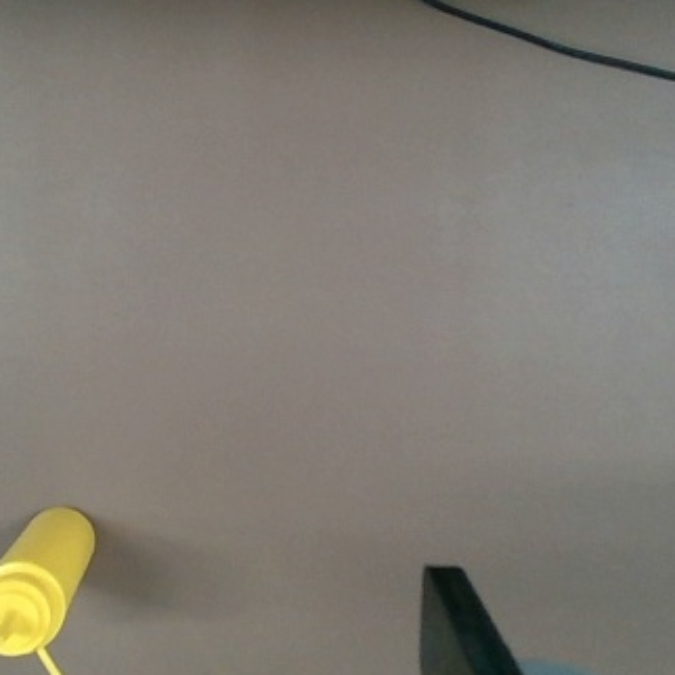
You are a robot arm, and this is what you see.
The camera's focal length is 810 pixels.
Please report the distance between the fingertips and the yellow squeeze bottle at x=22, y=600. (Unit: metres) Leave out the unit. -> 0.284
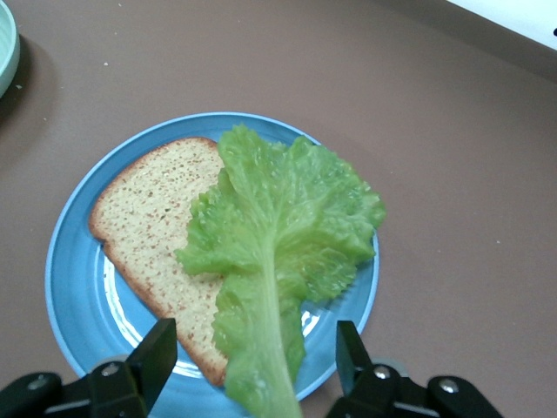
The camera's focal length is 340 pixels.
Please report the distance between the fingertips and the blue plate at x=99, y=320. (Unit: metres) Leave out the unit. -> 0.098
